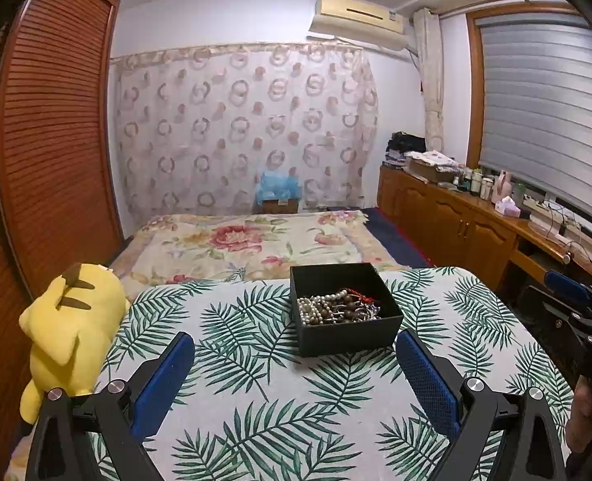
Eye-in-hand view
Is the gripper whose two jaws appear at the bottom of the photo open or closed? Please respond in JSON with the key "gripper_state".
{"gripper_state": "open"}
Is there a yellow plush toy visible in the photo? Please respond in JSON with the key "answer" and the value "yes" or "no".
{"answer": "yes"}
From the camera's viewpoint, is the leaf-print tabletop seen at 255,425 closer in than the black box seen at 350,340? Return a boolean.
true
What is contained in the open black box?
Strings of beads
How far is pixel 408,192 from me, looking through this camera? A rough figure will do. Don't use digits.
one hundred ninety centimetres
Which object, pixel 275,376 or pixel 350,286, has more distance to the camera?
pixel 350,286
